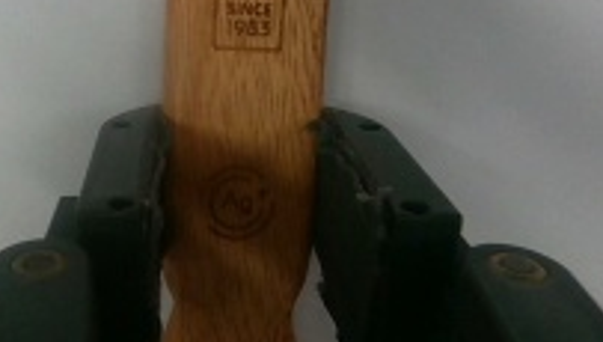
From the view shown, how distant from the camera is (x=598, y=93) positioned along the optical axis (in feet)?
0.407

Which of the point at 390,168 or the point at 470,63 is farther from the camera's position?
the point at 470,63

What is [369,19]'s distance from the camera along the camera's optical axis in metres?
0.111

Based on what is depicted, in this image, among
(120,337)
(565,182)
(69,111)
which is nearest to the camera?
(120,337)

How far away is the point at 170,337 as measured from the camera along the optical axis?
0.307ft

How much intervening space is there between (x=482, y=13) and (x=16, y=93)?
0.080m

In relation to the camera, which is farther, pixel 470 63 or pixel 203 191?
pixel 470 63

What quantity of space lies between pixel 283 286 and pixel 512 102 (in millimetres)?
54

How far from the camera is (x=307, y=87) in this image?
3.57 inches

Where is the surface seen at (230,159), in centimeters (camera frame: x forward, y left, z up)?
(9.0, 1.0, 0.2)

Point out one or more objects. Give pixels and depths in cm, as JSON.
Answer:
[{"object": "wooden spatula", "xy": [248, 147], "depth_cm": 9.0}]

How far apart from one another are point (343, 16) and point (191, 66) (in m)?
0.030

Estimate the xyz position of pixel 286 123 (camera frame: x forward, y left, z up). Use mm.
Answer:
(91, 2, 7)

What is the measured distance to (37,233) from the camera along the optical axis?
0.105 metres

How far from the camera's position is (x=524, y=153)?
0.123 m

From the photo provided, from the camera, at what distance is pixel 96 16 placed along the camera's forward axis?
0.329 ft

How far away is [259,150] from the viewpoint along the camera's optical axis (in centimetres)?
9.1
